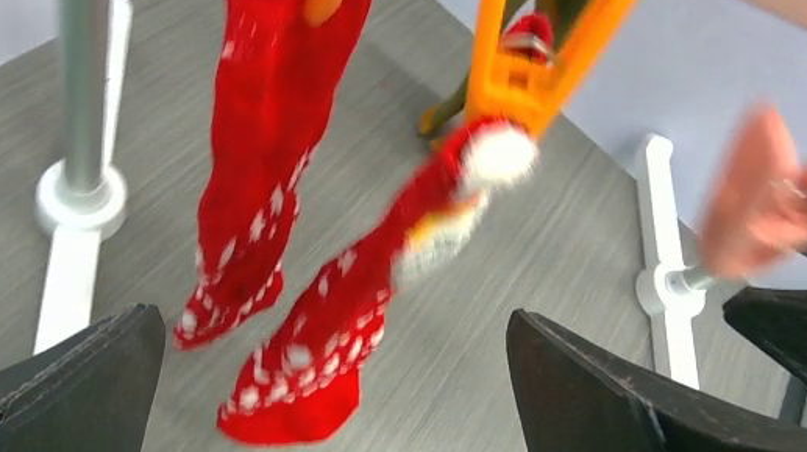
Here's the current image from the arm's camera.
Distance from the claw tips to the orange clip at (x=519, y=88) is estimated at 0.068 m.
